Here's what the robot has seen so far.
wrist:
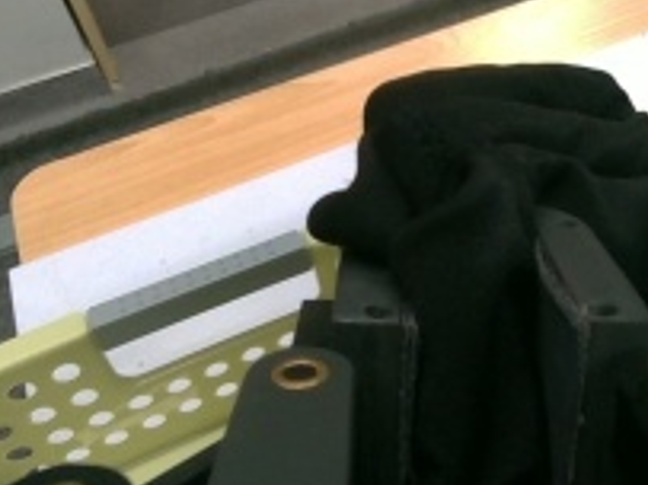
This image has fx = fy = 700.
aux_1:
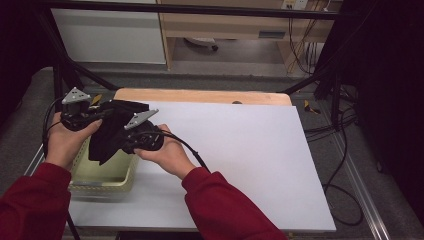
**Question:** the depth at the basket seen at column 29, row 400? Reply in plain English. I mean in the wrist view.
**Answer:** Somewhere near 24.6 centimetres.

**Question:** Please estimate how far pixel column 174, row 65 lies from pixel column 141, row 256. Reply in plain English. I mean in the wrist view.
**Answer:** Close to 116.2 centimetres.

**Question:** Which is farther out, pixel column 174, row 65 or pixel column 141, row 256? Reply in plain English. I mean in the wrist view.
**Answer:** Pixel column 174, row 65 lies farther out.

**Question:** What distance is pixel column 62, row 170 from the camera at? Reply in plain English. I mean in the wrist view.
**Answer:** It's about 43.8 centimetres away.

